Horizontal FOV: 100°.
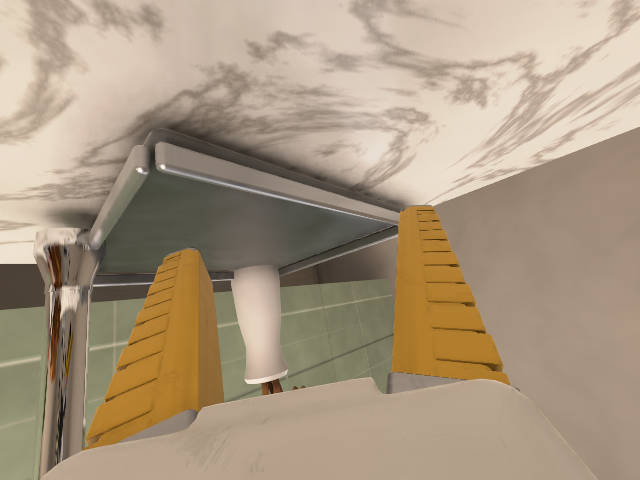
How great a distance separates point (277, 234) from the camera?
16.11 inches

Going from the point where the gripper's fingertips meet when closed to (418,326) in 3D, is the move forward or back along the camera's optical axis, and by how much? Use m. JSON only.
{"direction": "back", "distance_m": 0.096}

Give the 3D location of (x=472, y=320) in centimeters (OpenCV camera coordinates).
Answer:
(4.0, 2.1, 7.0)

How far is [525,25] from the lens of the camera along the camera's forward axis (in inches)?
6.50

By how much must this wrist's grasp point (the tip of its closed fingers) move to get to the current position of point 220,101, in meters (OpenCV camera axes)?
(-0.056, -0.097, 0.011)

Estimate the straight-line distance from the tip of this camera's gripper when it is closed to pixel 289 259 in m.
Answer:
0.447

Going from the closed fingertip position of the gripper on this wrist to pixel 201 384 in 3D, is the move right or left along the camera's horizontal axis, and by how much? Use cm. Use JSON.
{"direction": "left", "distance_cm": 2.2}

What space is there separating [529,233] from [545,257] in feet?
0.523

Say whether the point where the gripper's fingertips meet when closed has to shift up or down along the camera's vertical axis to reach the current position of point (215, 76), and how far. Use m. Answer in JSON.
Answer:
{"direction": "up", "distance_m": 0.103}

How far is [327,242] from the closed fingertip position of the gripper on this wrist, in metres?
0.349

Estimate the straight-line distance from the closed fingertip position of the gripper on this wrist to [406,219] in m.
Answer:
0.064

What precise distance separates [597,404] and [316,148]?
2044mm

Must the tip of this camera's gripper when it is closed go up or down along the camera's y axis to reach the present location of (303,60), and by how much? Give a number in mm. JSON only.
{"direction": "up", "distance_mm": 113}

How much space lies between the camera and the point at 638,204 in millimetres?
1323

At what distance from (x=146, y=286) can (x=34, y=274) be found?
485 millimetres

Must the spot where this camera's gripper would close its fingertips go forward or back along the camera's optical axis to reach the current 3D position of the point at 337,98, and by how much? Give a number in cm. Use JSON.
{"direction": "forward", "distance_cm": 2.8}

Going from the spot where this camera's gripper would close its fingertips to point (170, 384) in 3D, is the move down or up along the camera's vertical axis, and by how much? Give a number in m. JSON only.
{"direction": "down", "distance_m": 0.033}

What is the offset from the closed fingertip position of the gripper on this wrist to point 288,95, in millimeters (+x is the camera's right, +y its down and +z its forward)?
(-11, -104, 17)

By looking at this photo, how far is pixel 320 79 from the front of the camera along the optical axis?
0.177 metres

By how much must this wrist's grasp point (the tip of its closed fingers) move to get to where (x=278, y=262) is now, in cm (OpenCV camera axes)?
(-8.6, 4.8, 45.2)
